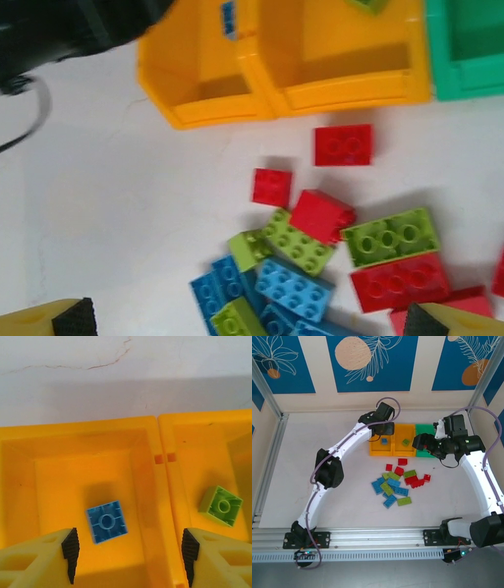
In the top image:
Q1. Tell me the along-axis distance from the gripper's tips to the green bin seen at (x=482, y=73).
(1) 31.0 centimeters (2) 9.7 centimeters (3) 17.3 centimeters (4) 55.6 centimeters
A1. 3

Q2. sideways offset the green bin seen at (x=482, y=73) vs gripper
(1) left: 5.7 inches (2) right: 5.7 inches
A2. 2

